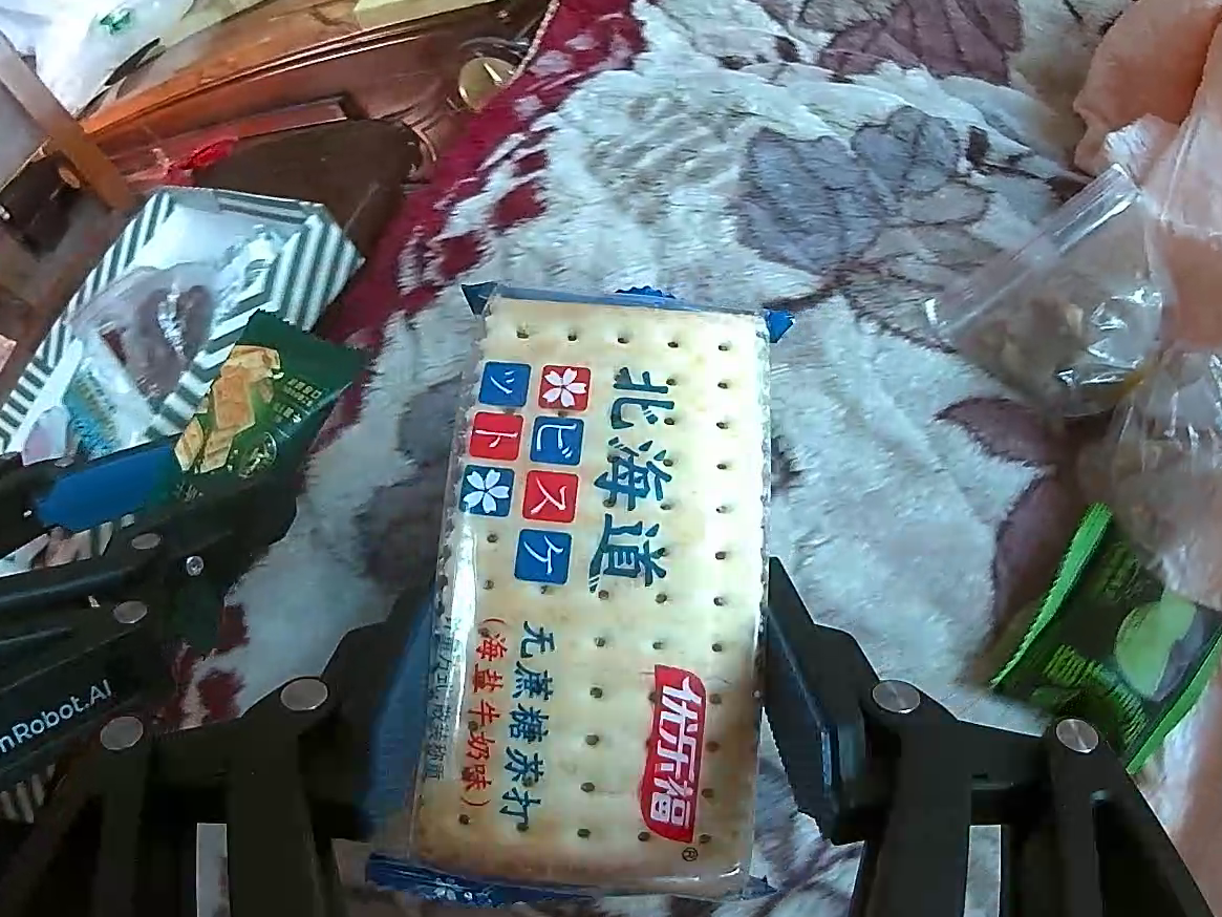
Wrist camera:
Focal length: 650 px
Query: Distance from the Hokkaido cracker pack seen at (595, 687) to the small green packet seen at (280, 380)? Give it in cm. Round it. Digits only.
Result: 13
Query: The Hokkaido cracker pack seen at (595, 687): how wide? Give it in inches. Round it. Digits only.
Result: 2
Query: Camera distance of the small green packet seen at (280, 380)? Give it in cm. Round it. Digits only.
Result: 17
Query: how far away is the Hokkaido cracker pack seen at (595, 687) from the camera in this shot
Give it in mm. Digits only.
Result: 97
